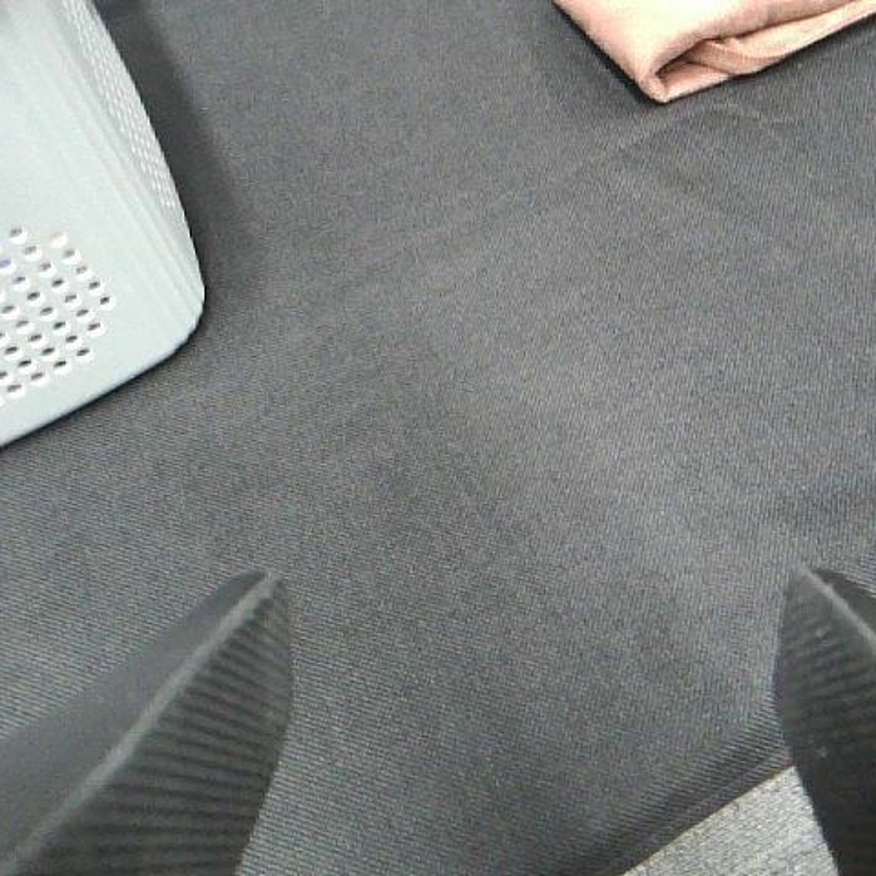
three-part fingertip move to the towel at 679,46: 83 mm right / 76 mm up / 407 mm forward
